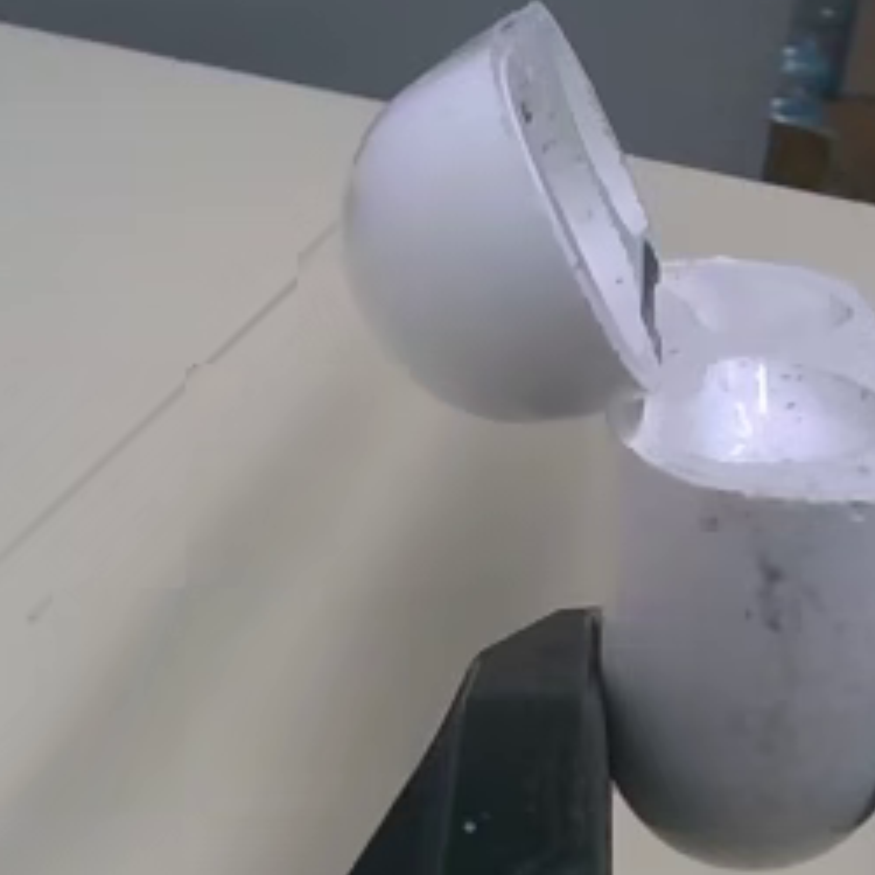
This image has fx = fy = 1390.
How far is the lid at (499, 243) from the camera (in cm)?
8.2
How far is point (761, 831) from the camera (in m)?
0.081
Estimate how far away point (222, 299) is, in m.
0.452
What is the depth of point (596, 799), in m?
0.072
